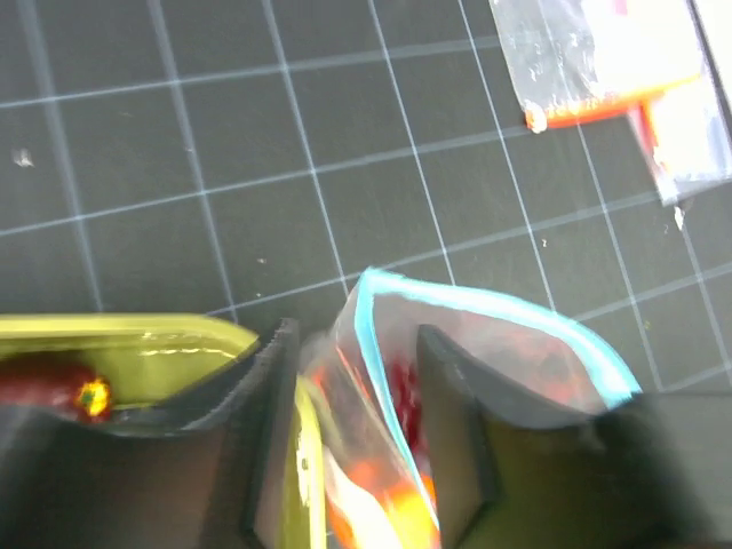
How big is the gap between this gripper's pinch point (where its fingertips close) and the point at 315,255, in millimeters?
280

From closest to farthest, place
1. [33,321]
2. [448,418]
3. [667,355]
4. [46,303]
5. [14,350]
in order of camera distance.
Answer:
1. [448,418]
2. [33,321]
3. [14,350]
4. [46,303]
5. [667,355]

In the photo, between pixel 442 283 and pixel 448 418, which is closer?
pixel 448 418

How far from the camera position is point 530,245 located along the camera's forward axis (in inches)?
18.89

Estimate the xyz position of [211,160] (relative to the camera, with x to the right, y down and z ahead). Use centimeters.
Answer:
(-14.3, -10.7, 41.1)

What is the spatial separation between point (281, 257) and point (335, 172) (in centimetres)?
10.0

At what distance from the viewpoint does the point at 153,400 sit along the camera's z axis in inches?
14.25

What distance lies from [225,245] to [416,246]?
18.2 cm

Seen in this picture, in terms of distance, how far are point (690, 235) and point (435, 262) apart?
0.333 meters

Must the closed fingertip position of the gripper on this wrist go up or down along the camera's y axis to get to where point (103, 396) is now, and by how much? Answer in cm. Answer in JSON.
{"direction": "down", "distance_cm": 6.3}

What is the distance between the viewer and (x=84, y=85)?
0.393 m

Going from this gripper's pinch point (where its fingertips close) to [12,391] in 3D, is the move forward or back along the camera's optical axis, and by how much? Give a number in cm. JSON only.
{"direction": "forward", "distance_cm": 12.3}

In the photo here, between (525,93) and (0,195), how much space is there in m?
0.518

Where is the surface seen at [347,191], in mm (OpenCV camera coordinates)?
(-19, -83, 438)

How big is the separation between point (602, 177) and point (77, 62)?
1.794 feet

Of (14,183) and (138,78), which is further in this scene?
(138,78)

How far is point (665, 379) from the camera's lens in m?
0.500

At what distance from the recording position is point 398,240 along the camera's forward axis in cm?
44.5

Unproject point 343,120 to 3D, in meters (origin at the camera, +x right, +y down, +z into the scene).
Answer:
(-0.023, -0.156, 0.447)

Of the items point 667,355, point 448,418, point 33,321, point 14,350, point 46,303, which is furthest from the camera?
point 667,355

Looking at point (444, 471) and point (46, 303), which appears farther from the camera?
point (46, 303)

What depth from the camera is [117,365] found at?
356mm

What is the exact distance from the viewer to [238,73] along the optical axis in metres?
0.428

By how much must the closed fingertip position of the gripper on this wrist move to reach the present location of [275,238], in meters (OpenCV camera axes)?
(-0.082, -0.054, 0.267)

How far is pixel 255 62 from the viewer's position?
43.3cm

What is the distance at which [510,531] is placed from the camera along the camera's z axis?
0.065m

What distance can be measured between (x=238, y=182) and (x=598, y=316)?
40.2cm
